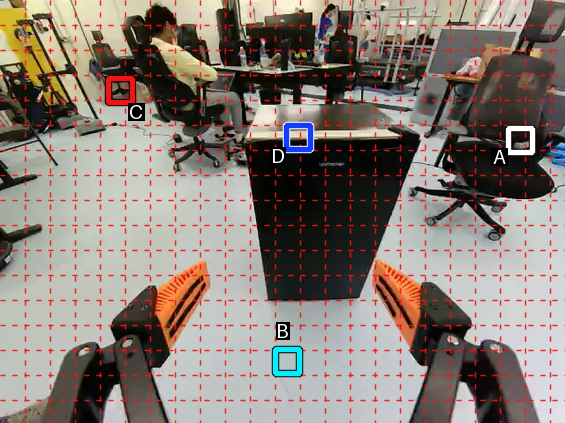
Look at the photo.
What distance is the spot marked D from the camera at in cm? The spot marked D sits about 56.3 cm away.
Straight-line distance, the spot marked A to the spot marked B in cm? Somewhere around 185.0 cm.
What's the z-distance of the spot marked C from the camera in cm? It's about 547.0 cm away.
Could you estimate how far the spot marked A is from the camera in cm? I'd estimate 127.2 cm.
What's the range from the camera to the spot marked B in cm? It's about 85.4 cm away.
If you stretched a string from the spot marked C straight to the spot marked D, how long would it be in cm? Just about 742.2 cm.
